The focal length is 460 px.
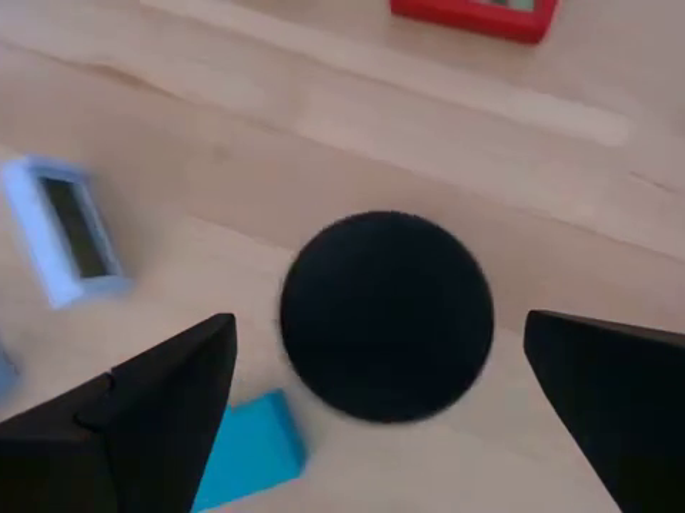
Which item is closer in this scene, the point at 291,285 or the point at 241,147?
the point at 291,285

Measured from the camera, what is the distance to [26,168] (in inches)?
7.31

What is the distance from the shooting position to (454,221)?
7.54 inches

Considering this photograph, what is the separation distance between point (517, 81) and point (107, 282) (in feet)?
0.629

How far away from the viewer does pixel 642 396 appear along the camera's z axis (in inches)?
2.85

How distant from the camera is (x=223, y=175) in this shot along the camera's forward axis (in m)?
0.207

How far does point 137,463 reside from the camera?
6.6cm

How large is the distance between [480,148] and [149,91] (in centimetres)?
15.0

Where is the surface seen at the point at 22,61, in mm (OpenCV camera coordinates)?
(-154, -94, 221)

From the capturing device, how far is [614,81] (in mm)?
180

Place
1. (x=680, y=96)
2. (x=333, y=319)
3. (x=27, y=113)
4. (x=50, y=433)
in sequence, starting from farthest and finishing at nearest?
1. (x=27, y=113)
2. (x=680, y=96)
3. (x=333, y=319)
4. (x=50, y=433)

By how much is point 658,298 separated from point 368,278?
0.476 feet

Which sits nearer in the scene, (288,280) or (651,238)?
(288,280)

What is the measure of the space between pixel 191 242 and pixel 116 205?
0.041 meters

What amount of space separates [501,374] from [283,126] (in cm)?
14.0

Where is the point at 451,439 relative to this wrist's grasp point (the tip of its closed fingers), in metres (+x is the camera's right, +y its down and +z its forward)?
(0.035, 0.059, 0.085)

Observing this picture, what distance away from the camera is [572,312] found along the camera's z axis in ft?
0.608

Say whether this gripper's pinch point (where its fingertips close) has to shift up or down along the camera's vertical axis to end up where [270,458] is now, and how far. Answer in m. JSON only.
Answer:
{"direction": "down", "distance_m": 0.065}

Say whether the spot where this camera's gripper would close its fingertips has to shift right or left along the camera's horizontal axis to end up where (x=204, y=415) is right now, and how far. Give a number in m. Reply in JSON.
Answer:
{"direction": "left", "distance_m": 0.037}

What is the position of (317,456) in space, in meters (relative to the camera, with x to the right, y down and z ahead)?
(-0.011, 0.088, 0.204)

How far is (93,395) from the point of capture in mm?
67

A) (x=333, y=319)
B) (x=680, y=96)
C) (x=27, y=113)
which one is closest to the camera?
(x=333, y=319)

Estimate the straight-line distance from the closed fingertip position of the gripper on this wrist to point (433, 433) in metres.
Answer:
0.107

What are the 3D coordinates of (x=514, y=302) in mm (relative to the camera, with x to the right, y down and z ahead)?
(70, 19, 189)

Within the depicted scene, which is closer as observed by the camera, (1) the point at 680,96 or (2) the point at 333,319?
(2) the point at 333,319

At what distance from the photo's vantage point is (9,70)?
0.222 m

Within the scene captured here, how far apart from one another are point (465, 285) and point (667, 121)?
14.2 cm
